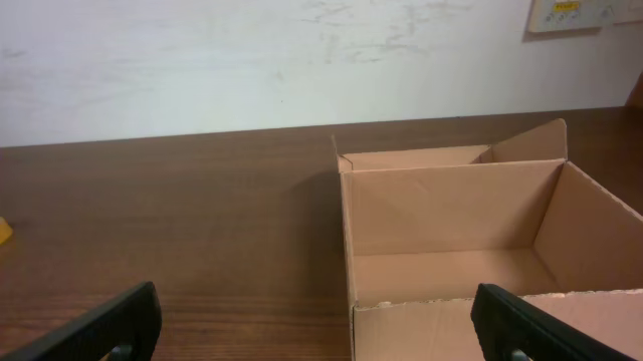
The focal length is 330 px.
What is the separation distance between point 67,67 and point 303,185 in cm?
48.9

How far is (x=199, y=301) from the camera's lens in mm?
301

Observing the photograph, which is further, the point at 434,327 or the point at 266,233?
the point at 266,233

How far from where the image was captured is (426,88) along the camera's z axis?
1.921ft

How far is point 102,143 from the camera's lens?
24.86 inches

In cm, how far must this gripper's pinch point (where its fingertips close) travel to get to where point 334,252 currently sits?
24.9

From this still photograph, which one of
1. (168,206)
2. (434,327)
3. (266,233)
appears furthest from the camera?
(168,206)

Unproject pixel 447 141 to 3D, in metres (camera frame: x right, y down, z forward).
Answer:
(0.208, -0.060, 0.526)

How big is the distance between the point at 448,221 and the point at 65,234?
0.45 m

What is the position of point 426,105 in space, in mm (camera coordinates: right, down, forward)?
(199, -136, 601)

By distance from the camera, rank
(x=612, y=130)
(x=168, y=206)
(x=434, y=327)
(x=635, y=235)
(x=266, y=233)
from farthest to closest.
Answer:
(x=612, y=130), (x=168, y=206), (x=266, y=233), (x=635, y=235), (x=434, y=327)

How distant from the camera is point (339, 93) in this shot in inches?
23.35

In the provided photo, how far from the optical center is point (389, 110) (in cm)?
60.9

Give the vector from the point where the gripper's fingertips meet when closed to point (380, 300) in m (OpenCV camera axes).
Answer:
(0.054, 0.072, 0.191)

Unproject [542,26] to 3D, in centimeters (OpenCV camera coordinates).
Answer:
(36.1, -24.8, 52.2)

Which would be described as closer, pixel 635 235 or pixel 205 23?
pixel 635 235

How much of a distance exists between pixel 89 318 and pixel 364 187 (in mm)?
237

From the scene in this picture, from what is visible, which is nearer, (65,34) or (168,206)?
(168,206)

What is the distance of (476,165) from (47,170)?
0.66 m

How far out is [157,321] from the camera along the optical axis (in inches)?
3.69

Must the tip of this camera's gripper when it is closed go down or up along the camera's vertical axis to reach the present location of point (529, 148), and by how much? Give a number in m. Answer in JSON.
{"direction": "up", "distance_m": 0.065}

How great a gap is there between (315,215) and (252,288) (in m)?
0.12

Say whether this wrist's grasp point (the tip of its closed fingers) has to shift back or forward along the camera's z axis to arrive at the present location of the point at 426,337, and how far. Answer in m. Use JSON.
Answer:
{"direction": "forward", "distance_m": 0.087}

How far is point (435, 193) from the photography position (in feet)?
0.95

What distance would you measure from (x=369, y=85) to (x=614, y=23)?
0.40m

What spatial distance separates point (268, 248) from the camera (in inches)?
13.86

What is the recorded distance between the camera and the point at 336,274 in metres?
0.32
